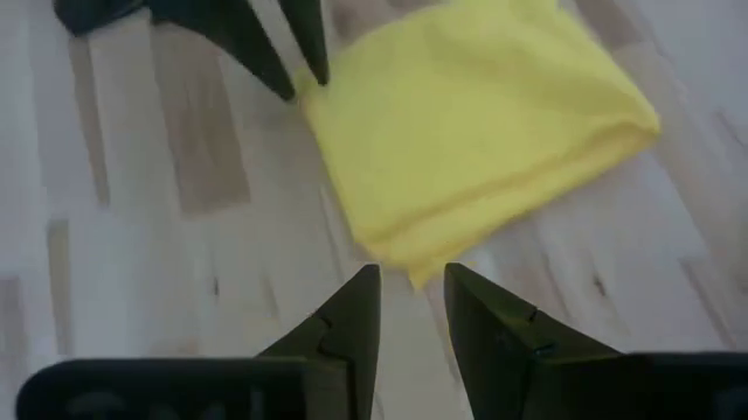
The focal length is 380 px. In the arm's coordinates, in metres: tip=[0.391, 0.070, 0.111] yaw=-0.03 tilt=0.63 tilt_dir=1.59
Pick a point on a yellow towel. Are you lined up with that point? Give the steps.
Yellow towel: pixel (468, 130)
Spot straight below the gripper: (401, 297)
Offset right in the image ~ 0.046 m
Offset up in the image ~ 0.110 m
Image right, in the arm's axes = (cos(yaw), sin(yaw)) = (cos(-0.03), sin(-0.03)) = (1.000, -0.030)
Image up, in the arm's axes = (-sin(yaw), cos(yaw)) = (0.030, 1.000)
Move = offset right * image right + offset up * image up = 0.046 * (1.000, -0.030) + 0.110 * (0.030, 1.000) = (0.049, 0.109) m
Goal = tip + move = (0.391, 0.070) + (0.049, 0.109) = (0.440, 0.179) m
Length of the move = sqrt(0.049**2 + 0.109**2) = 0.120 m
Lined up (within 0.02 m)? 0.120 >= 0.02, so no
